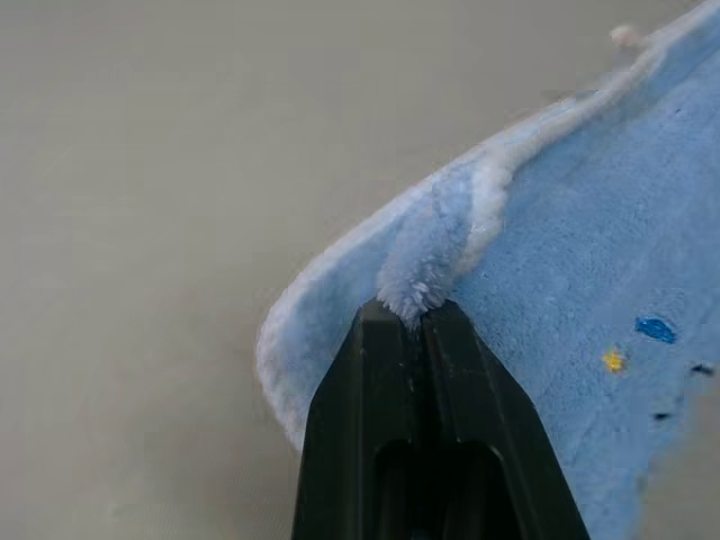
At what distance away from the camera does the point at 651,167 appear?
147 millimetres

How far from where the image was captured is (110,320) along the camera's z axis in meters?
0.133

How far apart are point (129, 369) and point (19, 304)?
0.157ft

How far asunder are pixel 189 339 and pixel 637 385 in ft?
0.389

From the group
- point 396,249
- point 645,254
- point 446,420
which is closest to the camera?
point 446,420

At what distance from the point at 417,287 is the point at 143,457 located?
0.079 metres

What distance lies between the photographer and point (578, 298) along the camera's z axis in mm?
117

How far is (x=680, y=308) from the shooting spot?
12.3 centimetres

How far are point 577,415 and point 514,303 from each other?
3.0cm

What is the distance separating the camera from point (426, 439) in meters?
0.064

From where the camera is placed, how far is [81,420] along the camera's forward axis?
113mm

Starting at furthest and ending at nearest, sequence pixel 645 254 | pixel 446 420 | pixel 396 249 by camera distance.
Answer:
pixel 645 254 → pixel 396 249 → pixel 446 420

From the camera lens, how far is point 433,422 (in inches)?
2.46

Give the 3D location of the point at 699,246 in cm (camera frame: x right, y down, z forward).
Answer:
(10.3, -0.8, 13.4)

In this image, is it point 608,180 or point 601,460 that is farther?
point 608,180

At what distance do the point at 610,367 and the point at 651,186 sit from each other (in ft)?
0.227

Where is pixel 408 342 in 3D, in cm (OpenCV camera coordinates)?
(0.8, 1.2, 7.6)

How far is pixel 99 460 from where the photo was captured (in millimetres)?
107

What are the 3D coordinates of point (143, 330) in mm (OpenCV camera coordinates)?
(-64, 17, 129)

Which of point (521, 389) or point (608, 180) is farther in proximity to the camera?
point (608, 180)

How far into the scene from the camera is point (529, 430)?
0.205 ft
